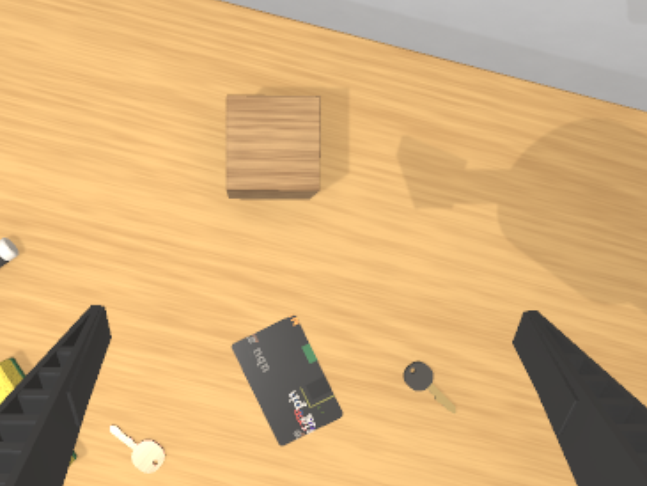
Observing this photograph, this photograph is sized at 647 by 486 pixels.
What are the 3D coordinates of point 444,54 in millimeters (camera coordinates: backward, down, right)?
(-1006, -330, 207)

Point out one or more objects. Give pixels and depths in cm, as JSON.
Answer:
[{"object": "key", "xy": [424, 382], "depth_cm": 41.8}, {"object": "card", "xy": [288, 380], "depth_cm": 40.6}, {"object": "block", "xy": [273, 146], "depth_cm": 34.8}]

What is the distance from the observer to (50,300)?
0.382m

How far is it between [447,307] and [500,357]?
56 mm

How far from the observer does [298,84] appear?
1.353ft

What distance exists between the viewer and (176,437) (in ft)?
1.290

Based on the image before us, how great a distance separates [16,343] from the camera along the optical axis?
1.239 feet

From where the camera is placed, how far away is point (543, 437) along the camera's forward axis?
0.434 meters

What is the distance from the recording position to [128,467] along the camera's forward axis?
388 mm

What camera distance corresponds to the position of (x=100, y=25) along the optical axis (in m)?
0.392

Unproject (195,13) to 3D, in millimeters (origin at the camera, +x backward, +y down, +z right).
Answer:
(-402, -169, -95)

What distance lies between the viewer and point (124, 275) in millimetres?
390

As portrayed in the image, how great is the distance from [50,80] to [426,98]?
279 mm
